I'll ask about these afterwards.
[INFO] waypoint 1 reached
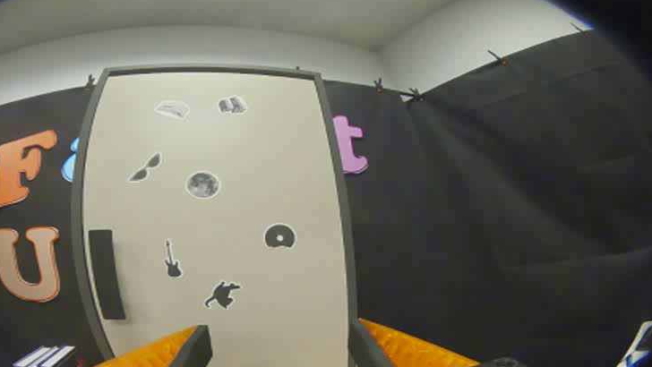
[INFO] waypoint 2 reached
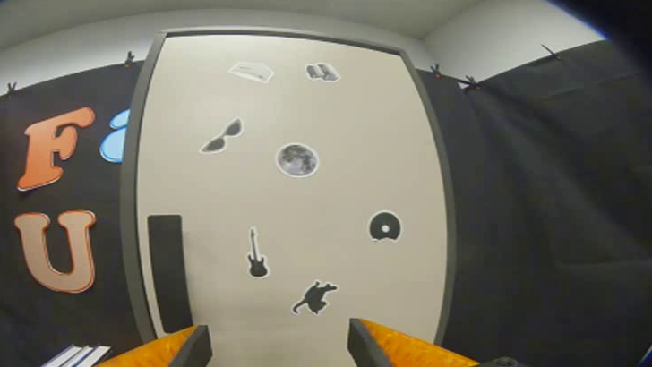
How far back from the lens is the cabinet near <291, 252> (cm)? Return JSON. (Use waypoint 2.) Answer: {"answer_cm": 30.3}
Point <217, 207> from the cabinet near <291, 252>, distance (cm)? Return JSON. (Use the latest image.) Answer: {"answer_cm": 9.7}
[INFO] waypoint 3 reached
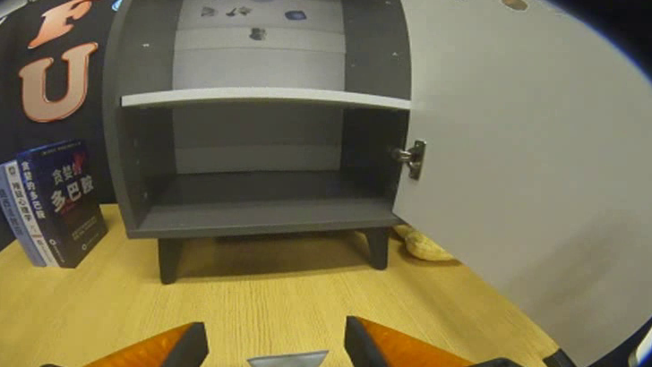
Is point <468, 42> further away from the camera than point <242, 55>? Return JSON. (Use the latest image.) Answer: {"answer": false}
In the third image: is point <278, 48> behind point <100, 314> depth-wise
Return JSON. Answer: {"answer": true}
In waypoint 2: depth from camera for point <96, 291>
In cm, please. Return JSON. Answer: {"answer_cm": 60.4}
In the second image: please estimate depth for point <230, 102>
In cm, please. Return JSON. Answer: {"answer_cm": 32.0}
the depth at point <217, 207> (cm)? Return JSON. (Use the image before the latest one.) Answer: {"answer_cm": 28.6}
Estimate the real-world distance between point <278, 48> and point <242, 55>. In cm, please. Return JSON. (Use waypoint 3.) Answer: {"answer_cm": 7.9}
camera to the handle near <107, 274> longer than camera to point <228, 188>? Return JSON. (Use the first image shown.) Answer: {"answer": false}
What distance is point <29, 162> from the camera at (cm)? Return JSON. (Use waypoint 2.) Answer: {"answer_cm": 59.4}
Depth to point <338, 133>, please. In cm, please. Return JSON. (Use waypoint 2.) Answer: {"answer_cm": 35.4}
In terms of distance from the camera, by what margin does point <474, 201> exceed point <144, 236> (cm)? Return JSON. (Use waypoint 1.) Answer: {"answer_cm": 69.8}
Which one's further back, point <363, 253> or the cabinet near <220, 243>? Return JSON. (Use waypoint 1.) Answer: {"answer": "point <363, 253>"}
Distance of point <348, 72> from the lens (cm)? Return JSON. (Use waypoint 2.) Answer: {"answer_cm": 39.0}
